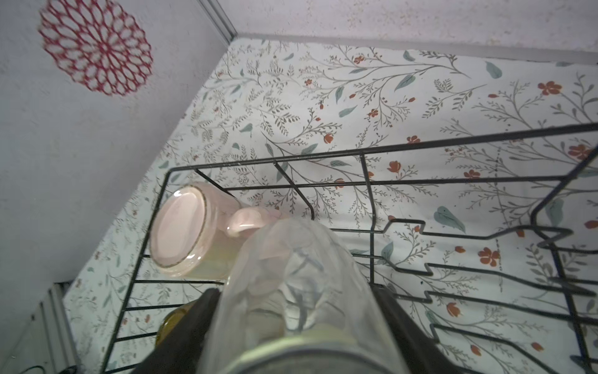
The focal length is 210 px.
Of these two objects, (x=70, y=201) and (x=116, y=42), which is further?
(x=70, y=201)

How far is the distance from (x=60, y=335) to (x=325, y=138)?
63.2 cm

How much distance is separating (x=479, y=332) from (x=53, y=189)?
0.736m

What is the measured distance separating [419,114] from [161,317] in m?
0.490

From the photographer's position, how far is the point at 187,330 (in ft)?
0.225

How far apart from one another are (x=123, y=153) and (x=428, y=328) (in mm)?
667

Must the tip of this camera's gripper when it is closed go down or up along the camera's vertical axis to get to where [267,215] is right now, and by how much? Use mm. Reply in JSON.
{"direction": "up", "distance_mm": 22}

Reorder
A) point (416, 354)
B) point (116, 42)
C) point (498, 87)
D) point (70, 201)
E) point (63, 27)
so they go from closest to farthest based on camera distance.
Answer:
point (416, 354) < point (498, 87) < point (63, 27) < point (116, 42) < point (70, 201)

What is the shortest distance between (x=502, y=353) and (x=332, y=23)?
0.498m

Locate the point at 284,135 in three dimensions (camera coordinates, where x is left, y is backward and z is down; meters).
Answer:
(0.023, -0.368, -0.076)

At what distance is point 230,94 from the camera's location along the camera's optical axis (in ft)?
1.557

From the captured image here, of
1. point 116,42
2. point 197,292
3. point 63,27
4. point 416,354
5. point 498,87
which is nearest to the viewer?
point 416,354

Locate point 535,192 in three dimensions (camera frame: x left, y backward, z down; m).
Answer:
(-0.240, -0.209, 0.010)

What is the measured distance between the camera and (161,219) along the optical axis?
8.02 inches

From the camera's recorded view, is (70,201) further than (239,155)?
Yes

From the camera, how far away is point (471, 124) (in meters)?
0.255

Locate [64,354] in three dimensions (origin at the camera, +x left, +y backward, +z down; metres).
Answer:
(0.439, -0.394, 0.305)

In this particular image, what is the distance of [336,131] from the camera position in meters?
0.328

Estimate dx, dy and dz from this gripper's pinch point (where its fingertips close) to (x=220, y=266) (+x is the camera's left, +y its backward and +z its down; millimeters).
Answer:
(69, -97, 22)

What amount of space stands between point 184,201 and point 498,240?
31.1 cm

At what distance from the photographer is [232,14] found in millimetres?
542

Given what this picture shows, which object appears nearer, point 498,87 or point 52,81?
point 498,87

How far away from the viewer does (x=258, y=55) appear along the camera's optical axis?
481mm

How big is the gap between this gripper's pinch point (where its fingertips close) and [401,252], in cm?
18.8

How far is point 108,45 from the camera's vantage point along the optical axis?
1.409 feet

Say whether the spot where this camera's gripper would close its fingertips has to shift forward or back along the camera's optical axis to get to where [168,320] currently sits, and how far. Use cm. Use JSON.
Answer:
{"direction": "forward", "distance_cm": 11.3}

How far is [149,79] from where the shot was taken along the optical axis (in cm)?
50.3
